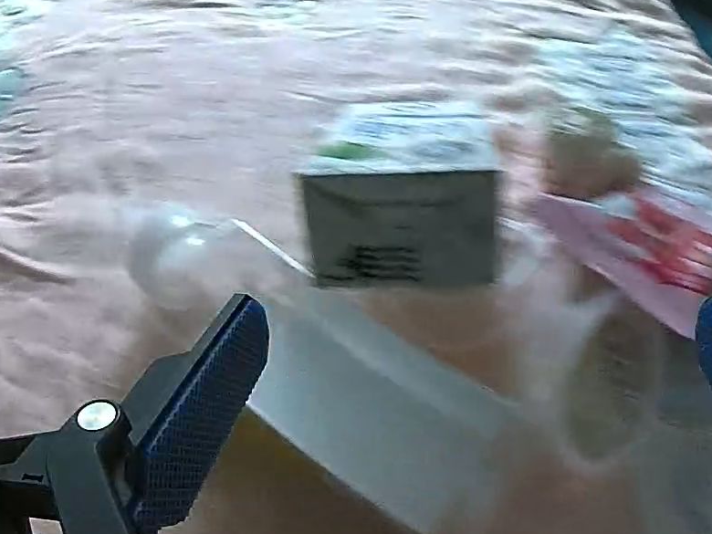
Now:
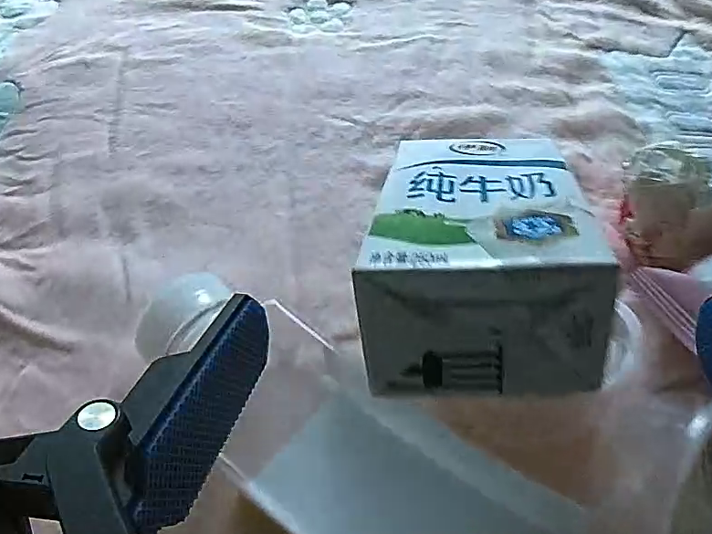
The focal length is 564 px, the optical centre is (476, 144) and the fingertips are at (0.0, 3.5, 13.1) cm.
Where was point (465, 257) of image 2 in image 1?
[384, 167]
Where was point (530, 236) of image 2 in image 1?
[438, 155]
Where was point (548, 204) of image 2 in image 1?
[458, 138]
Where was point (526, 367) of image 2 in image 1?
[436, 259]
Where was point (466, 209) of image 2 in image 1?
[392, 142]
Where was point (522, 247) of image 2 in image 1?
[430, 161]
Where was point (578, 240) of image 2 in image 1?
[474, 156]
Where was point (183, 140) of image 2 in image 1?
[167, 113]
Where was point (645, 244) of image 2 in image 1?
[560, 189]
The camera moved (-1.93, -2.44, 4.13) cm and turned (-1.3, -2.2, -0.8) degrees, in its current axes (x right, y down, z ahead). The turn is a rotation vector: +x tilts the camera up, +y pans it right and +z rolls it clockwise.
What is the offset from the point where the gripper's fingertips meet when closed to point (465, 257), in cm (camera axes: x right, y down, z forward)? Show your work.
In image 1: (384, 167)
Lens distortion: small
With the camera's turn undone = (384, 167) rotated by (1.3, 2.2, 0.8) degrees = (406, 153)
Disparity in y = 153 - 257 = -104 px
Pixels from centre = 153 - 144 = 9 px
Depth = (focal length * move down - pixels from centre * move ahead) / disparity = (564 * (-2.44) - 9 * 4.13) / (-104) = (-1376.16 - 37.17) / (-104) = -1413.33 / (-104) = 13.6 cm
Right of the camera = (x - centre x) * depth / focal length = (465 - 476) * 13.6 / 564 = -0.3 cm
Down from the camera = (y - centre y) * depth / focal length = (257 - 144) * 13.6 / 564 = 2.7 cm
From the fingertips = (right, down, depth) - fingertips = (-0.3, 2.7, 13.6) - (0.0, 3.5, 13.1) = (-0.3, -0.8, 0.5) cm
Is that point where the fingertips would close? maybe
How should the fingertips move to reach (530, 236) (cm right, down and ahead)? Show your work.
In image 1: (438, 155)
Lens distortion: small
With the camera's turn undone = (438, 155) rotated by (1.3, 2.2, 0.8) degrees = (460, 142)
Disparity in y = 142 - 236 = -94 px
Pixels from centre = 142 - 144 = -2 px
Depth = (focal length * move down - pixels from centre * move ahead) / disparity = (564 * (-2.44) - (-2) * 4.13) / (-94) = (-1376.16 - (-8.26)) / (-94) = -1367.9 / (-94) = 14.6 cm
Right of the camera = (x - centre x) * depth / focal length = (530 - 476) * 14.6 / 564 = 1.4 cm
Down from the camera = (y - centre y) * depth / focal length = (236 - 144) * 14.6 / 564 = 2.4 cm
From the fingertips = (right, down, depth) - fingertips = (1.4, 2.4, 14.6) - (0.0, 3.5, 13.1) = (1.4, -1.1, 1.5) cm
Is that point where the fingertips would close? no
